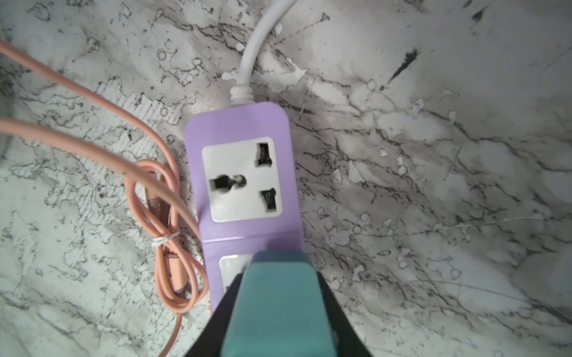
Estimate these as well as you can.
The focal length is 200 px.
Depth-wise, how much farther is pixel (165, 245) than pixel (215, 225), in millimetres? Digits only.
27
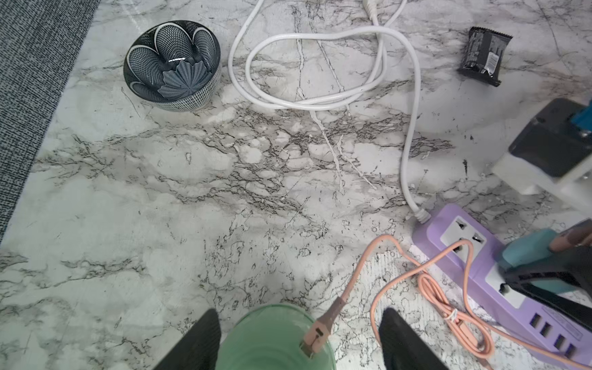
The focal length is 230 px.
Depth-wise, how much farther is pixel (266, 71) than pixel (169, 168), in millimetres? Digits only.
43
